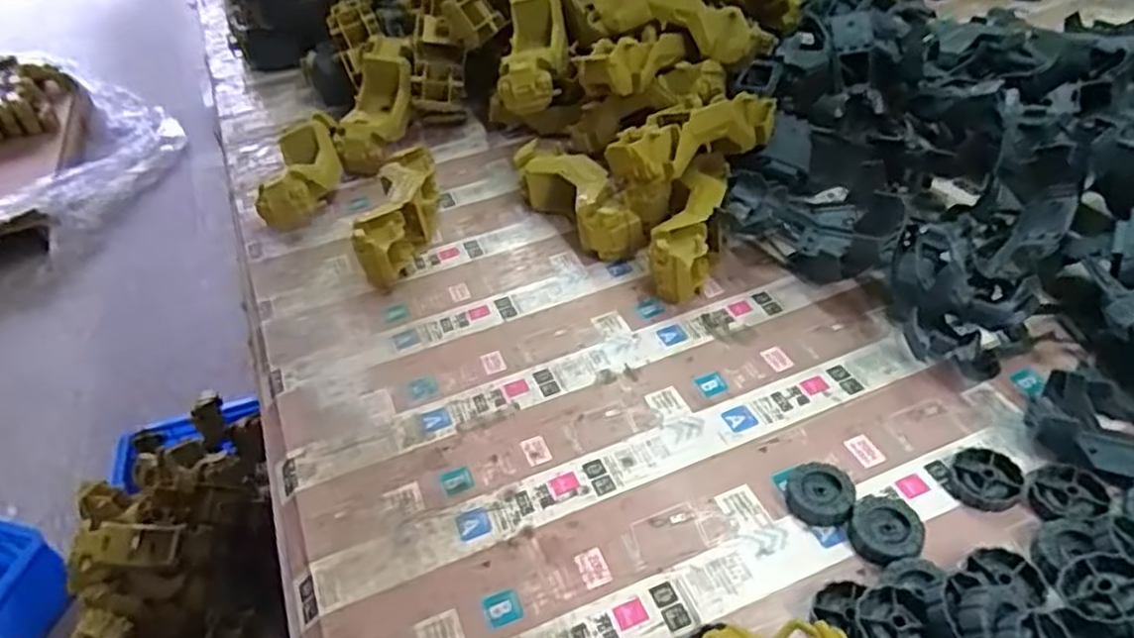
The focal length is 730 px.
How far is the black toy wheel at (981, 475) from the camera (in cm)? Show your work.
Opposite edges: (947, 479), (1025, 479)
Actual size ≈ 4.6 cm
Apparent size = 1025 − 947 = 78 px
Distance = focal length × actual size / apparent size = 730 × 4.6 / 78 = 43.1 cm
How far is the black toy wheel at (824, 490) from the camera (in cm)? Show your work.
Opposite edges: (783, 494), (856, 494)
Actual size ≈ 4.3 cm
Apparent size = 856 − 783 = 73 px
Distance = focal length × actual size / apparent size = 730 × 4.3 / 73 = 43.0 cm
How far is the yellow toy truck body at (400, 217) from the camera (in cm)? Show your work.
Opposite edges: (431, 155), (368, 283)
Actual size ≈ 13.2 cm
Apparent size = √((431 − 368)² + (283 − 155)²) = 143 px
Distance = focal length × actual size / apparent size = 730 × 13.2 / 143 = 67.4 cm
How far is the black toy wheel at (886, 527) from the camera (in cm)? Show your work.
Opposite edges: (847, 531), (925, 531)
Actual size ≈ 4.4 cm
Apparent size = 925 − 847 = 78 px
Distance = focal length × actual size / apparent size = 730 × 4.4 / 78 = 41.2 cm
